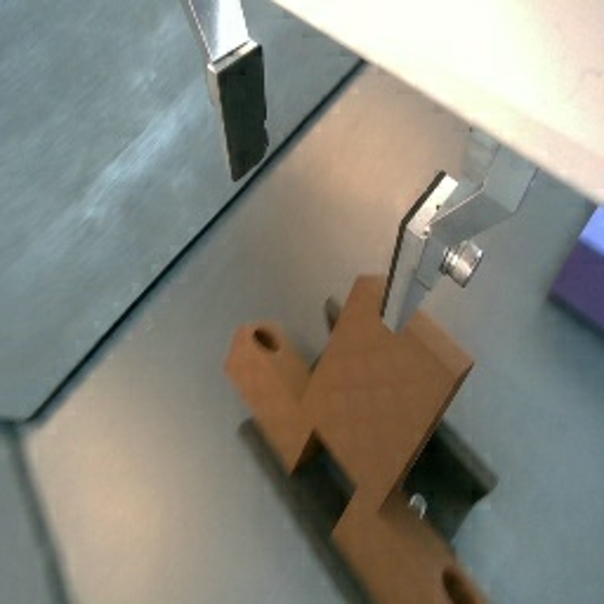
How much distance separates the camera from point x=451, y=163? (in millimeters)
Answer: Maybe 314 mm.
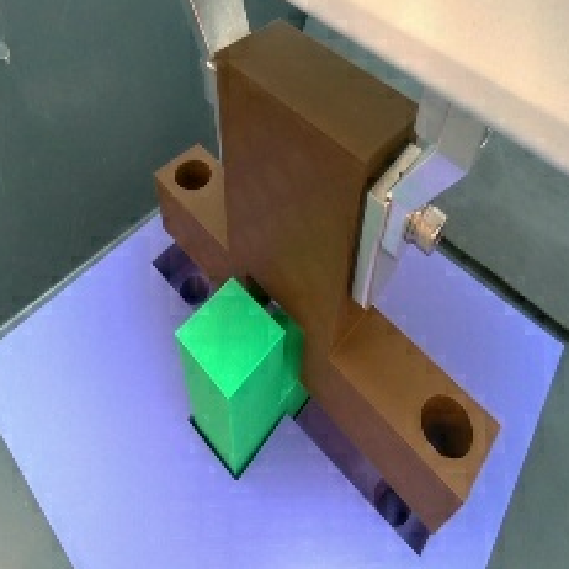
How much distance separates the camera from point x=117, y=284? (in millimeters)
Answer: Maybe 221 mm.
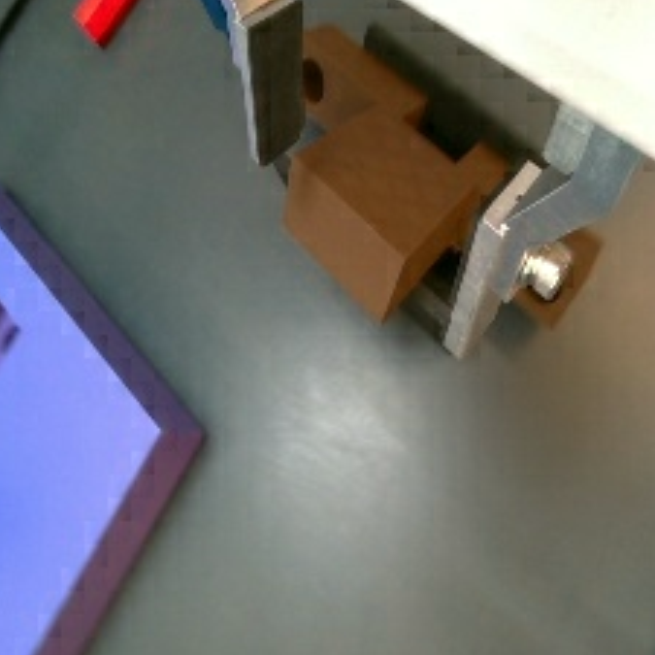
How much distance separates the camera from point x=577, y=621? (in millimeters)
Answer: Maybe 228 mm.
